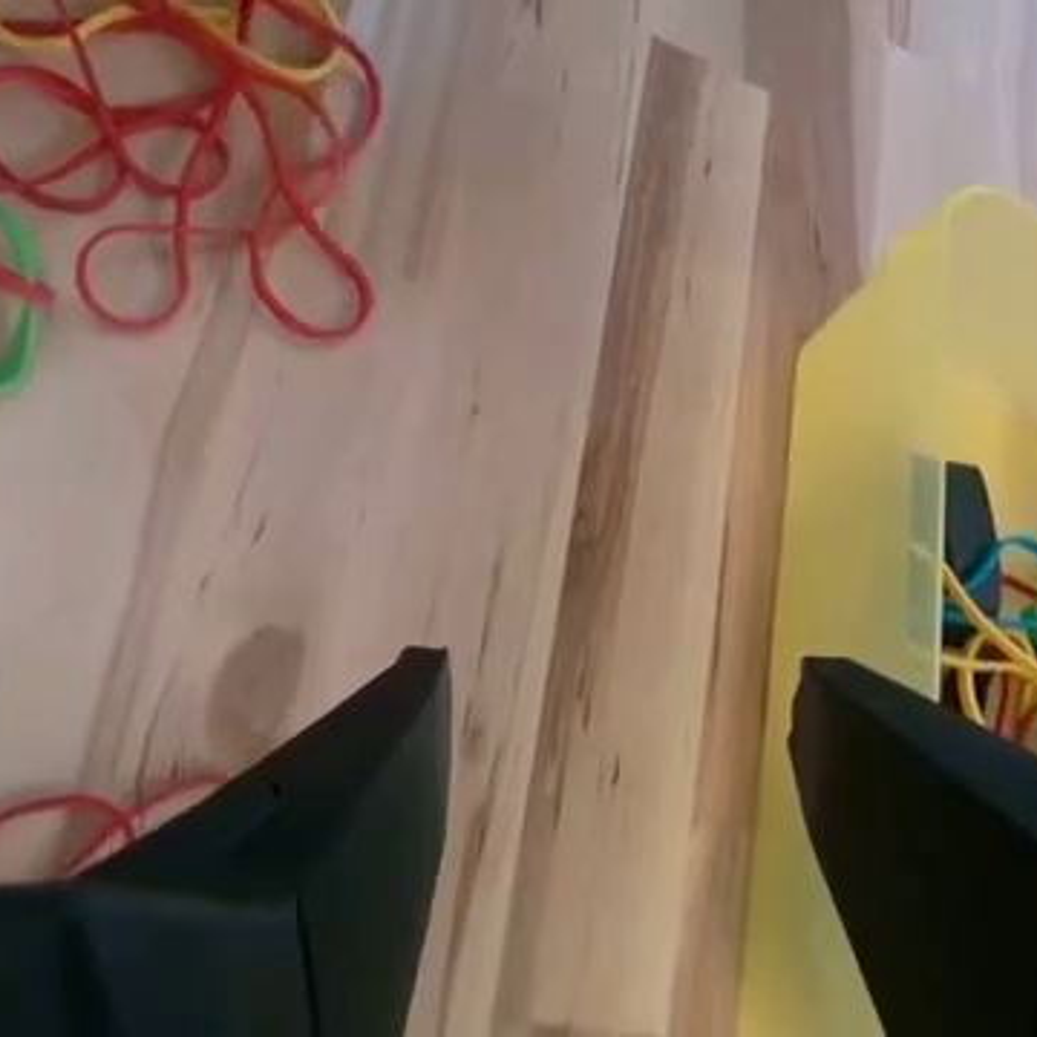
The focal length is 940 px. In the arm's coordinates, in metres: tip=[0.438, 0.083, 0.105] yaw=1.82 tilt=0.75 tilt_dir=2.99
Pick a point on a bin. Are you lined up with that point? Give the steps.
Bin: at (871, 577)
Going straight down, the gripper lands at: (422, 749)
Error right in the image ≈ 0.093 m
Error up in the image ≈ 0.038 m
Image right, in the arm's axes = (cos(yaw), sin(yaw)) = (cos(1.82), sin(1.82)) = (-0.247, 0.969)
Image up, in the arm's axes = (-sin(yaw), cos(yaw)) = (-0.969, -0.247)
Move = error right × image right + error up × image up = 0.093 × (-0.247, 0.969) + 0.038 × (-0.969, -0.247) = (-0.060, 0.081) m
New position = tip + move = (0.438, 0.083) + (-0.060, 0.081) = (0.378, 0.164) m
Distance to move = √((-0.060)² + 0.081²) = 0.101 m
Lined up (within 0.02 m)? 0.101 ≥ 0.02, so no
